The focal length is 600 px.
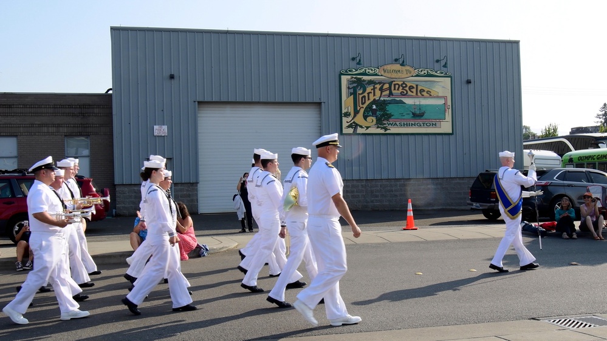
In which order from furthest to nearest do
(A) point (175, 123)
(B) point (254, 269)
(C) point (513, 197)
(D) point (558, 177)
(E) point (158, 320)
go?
(A) point (175, 123), (D) point (558, 177), (C) point (513, 197), (B) point (254, 269), (E) point (158, 320)

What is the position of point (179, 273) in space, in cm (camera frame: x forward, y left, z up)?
(711, 146, -122)

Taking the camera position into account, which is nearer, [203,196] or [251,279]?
[251,279]

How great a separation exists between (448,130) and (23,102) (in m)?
16.8

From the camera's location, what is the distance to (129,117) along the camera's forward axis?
73.4 feet

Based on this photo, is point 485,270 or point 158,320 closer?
point 158,320

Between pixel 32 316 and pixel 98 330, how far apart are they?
4.33ft

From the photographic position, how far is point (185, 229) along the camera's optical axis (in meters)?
9.02

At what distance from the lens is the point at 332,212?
6215 mm

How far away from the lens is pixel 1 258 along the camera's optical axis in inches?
439

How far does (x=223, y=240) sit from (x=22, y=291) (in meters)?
7.14

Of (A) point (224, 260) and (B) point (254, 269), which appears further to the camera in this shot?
(A) point (224, 260)

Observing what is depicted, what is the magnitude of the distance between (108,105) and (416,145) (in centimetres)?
1240

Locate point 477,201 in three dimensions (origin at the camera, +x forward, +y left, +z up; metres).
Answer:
(19.48, -5.63, -1.01)

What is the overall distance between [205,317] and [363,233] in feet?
28.4

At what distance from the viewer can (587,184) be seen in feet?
59.7

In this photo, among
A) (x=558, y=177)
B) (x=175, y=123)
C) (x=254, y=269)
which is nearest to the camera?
(x=254, y=269)

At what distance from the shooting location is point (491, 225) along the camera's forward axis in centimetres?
1745

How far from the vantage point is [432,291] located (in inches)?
327

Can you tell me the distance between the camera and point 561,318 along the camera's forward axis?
6762mm

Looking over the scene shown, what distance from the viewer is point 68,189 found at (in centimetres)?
896

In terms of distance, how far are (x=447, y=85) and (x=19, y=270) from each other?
19.3 m

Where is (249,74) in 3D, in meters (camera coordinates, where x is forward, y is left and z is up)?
(23.42, 2.11, 3.73)
